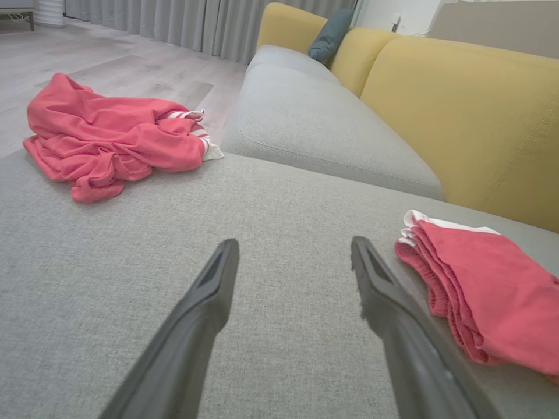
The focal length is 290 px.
the point at (451,323) to the yellow backrest at (491,117) straight line	66 cm
the point at (175,114) / the folded red garment at (503,291) distance	44 cm
sensor-to-yellow backrest at (491,117) distance	67 cm
the point at (116,15)/the folded red garment at (503,291) farther from lens	the point at (116,15)
depth reading for the point at (104,357)	17 cm
